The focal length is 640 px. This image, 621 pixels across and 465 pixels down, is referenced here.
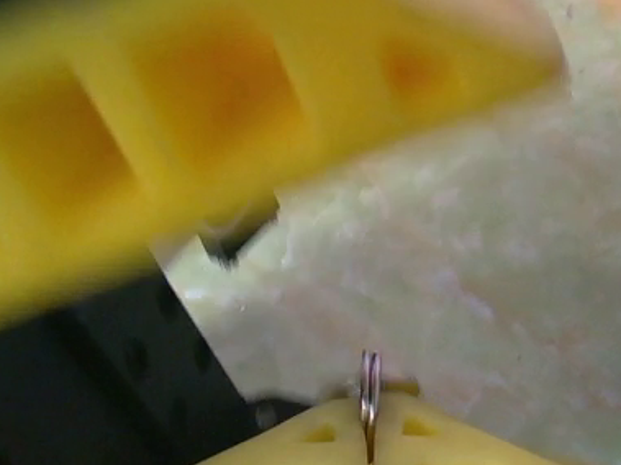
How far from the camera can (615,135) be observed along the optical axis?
0.923 ft

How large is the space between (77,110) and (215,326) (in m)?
0.289

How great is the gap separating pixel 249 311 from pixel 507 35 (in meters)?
0.285

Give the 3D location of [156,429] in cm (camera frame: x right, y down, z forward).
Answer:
(-2.7, 3.4, 11.6)

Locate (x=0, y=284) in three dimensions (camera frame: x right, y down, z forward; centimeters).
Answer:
(-2.2, 0.4, 4.7)

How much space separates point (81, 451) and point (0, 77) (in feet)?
0.252

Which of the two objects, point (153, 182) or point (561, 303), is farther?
point (561, 303)

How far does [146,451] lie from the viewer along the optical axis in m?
0.116

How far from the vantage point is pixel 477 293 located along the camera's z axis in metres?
0.268

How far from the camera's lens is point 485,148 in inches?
12.30

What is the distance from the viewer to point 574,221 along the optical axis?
0.873 feet

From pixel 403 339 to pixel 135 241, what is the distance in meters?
0.236

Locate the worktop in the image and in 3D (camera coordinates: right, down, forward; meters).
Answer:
(533, 213), at (0.099, -0.008, 0.278)

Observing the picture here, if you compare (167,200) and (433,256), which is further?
(433,256)

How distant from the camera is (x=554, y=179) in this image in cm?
28.3

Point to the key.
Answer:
(367, 374)

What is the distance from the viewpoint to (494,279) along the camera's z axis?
269 mm

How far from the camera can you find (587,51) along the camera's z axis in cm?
31.8

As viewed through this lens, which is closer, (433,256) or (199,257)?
(433,256)
